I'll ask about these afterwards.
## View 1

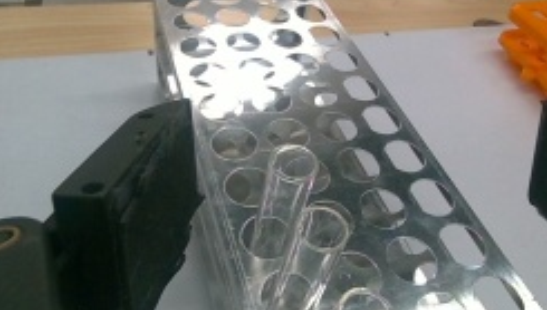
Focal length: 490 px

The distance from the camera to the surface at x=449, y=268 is seven inches.
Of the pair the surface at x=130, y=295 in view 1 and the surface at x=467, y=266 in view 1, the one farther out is the surface at x=467, y=266 in view 1.
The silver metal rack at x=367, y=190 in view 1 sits eight inches from the camera.
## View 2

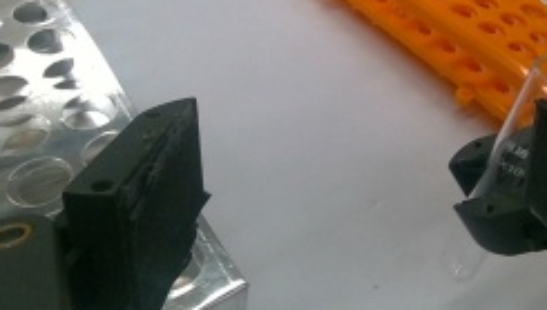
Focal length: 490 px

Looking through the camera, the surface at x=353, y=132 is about eleven inches away.
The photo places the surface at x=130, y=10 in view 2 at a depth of fourteen inches.
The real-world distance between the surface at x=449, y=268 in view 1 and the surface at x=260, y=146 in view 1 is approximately three inches.
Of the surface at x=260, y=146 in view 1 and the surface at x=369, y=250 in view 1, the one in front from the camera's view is the surface at x=369, y=250 in view 1.
